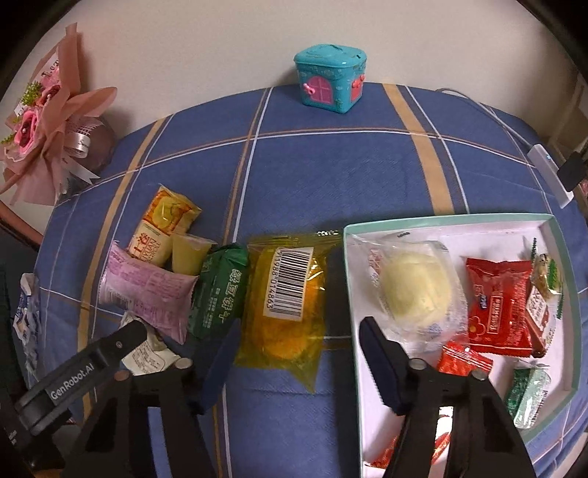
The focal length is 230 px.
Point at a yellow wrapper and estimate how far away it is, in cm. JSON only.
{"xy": [287, 302], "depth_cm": 13.7}
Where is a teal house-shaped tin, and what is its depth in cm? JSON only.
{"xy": [331, 83], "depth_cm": 21.4}
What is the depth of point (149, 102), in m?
0.29
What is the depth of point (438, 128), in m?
0.23
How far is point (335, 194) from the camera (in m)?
0.21
